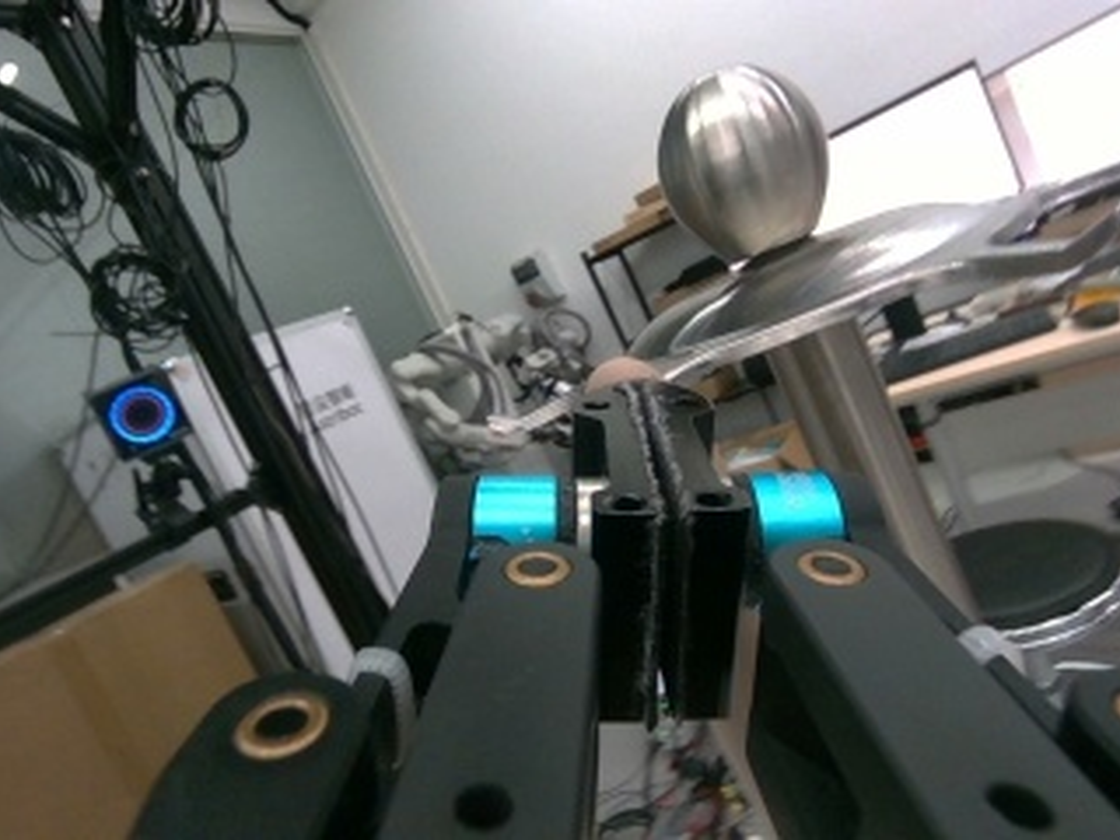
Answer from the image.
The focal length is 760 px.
### I need the width of the ball. (in centimetres) Just the number.
3.1

### Camera-to-ball range? (in centimetres) Just the number.
14.0

